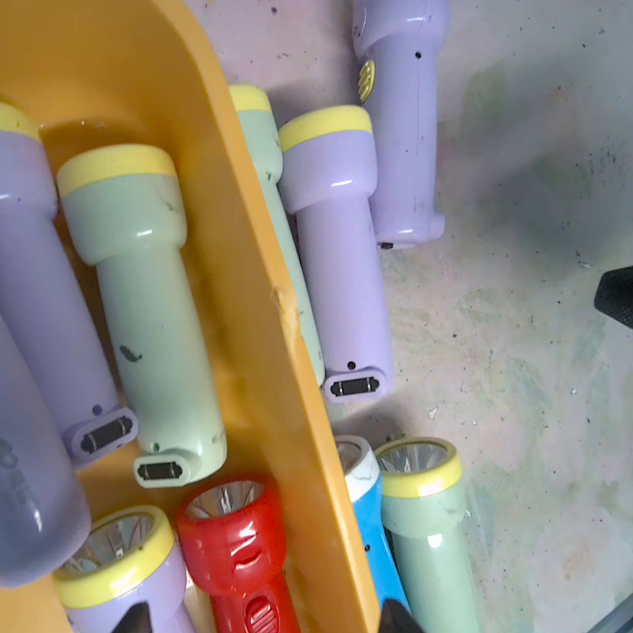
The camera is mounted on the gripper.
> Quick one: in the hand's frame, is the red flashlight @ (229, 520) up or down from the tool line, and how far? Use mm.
down 39
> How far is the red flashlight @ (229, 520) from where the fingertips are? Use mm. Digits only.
74
